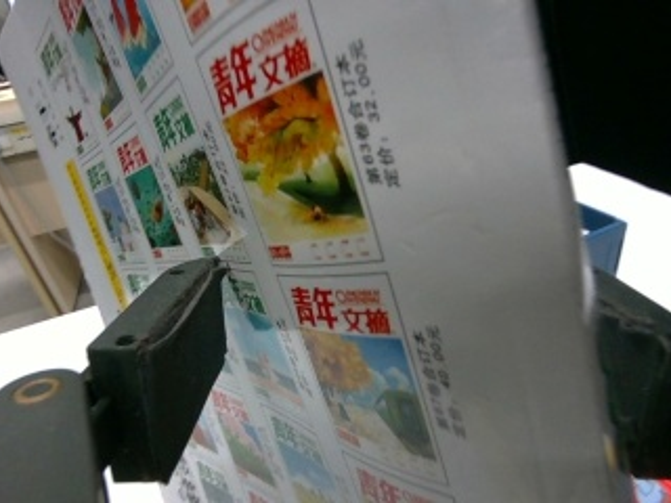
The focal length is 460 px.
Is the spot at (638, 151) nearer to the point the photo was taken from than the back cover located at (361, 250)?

Nope

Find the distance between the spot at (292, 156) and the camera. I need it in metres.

0.09 m

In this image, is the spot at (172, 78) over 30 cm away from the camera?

Nope

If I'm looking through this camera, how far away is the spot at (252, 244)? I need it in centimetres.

11 cm

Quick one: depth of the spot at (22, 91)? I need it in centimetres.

19 cm

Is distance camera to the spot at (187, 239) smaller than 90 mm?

Nope

